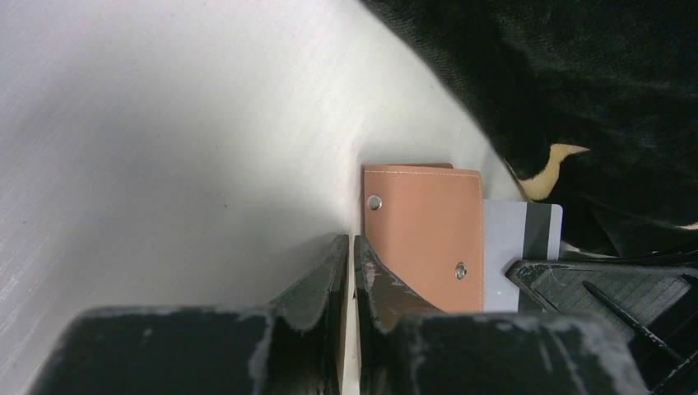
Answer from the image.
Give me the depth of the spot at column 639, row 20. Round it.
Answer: 0.16 m
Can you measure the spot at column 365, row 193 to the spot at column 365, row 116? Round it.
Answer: 0.03 m
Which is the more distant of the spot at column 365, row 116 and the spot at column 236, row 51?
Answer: the spot at column 365, row 116
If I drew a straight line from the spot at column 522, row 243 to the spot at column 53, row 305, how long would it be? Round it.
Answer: 0.20 m
